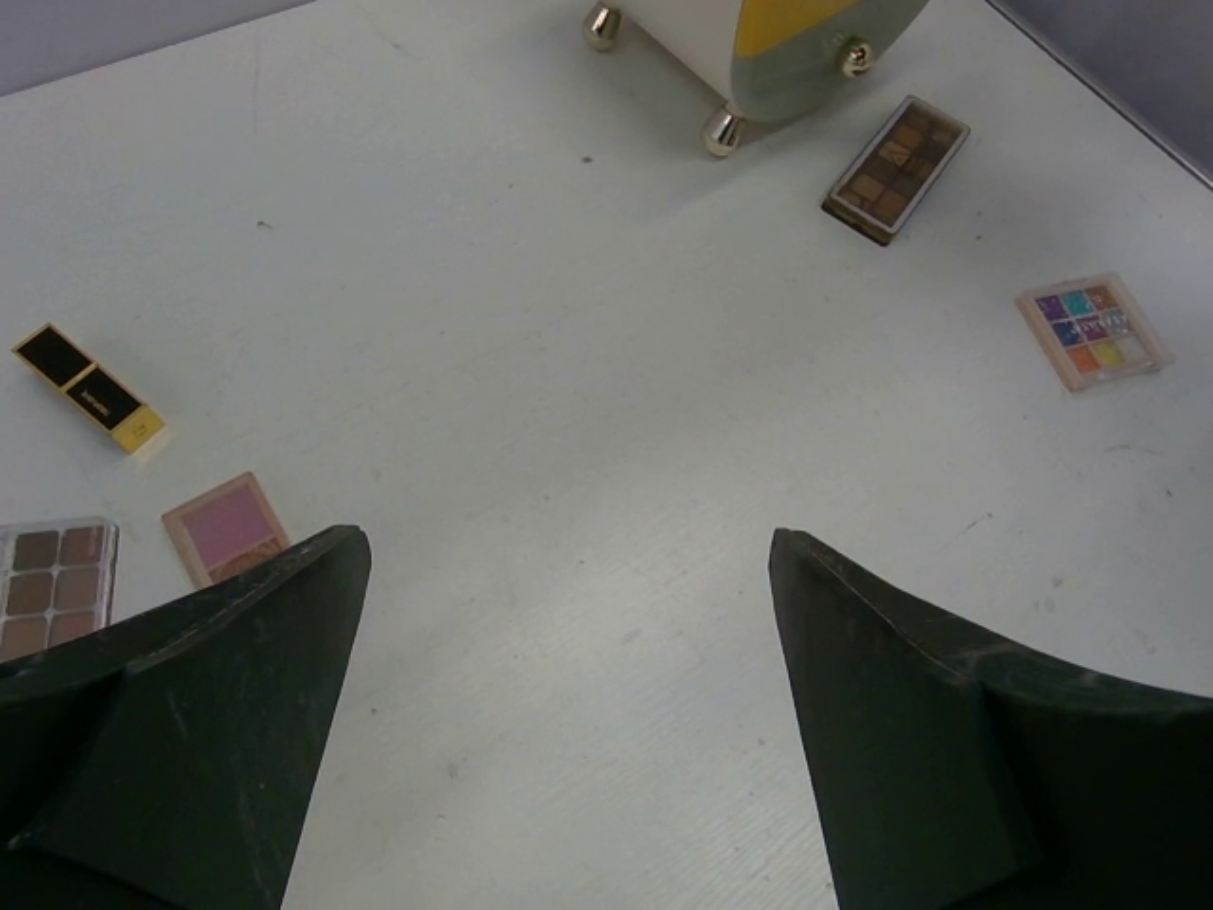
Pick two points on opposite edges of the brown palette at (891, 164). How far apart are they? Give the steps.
True size ≈ 4.8 cm
Edge pixels: (869, 148), (925, 190)
Size in pixels = √((925 - 869)² + (190 - 148)²) = 70 px
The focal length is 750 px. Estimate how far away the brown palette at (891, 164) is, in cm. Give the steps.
Depth = focal length × true size / size in pixels = 750 × 4.8 / 70 = 51.4 cm
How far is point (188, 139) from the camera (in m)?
0.463
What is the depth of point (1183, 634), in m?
0.394
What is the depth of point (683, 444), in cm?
41.1
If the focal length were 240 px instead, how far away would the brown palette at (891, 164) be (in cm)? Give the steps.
Depth = focal length × true size / size in pixels = 240 × 4.8 / 70 = 16.5 cm
